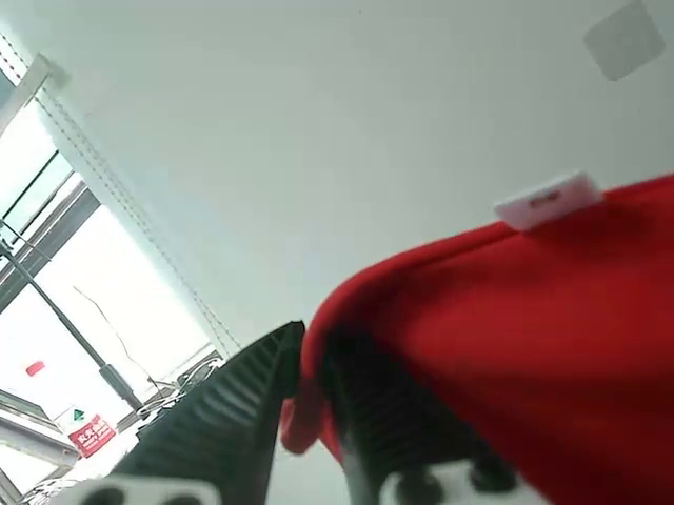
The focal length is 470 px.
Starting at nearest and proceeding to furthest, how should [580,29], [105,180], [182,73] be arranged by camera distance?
[580,29]
[182,73]
[105,180]

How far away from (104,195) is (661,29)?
2.301ft

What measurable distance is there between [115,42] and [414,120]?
1.301ft

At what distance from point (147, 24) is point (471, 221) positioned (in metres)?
0.462

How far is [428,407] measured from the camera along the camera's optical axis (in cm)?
9.7

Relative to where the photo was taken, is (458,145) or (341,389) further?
(458,145)

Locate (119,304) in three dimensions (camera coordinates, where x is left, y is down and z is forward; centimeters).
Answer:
(43.5, 10.3, 96.3)

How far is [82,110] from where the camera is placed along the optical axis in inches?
25.96

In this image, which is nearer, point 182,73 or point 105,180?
point 182,73

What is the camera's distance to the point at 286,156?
1.932 feet

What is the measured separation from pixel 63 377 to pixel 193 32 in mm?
792

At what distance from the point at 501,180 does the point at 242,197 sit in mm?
316

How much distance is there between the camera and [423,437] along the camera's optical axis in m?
0.088

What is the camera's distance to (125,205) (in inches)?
26.38

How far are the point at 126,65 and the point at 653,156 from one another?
629 mm

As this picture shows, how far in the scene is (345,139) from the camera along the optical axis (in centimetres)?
56.5

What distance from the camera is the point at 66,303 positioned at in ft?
3.223

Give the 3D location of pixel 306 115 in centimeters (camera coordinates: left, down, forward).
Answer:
(3.4, -16.6, 57.1)

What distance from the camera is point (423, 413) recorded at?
0.312ft

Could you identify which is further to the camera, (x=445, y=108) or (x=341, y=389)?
(x=445, y=108)

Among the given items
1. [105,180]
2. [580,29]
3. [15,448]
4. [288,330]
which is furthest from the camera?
[15,448]

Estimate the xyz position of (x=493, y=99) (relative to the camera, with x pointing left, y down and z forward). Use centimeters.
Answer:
(-17.1, -16.7, 51.6)

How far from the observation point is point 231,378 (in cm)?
10.6
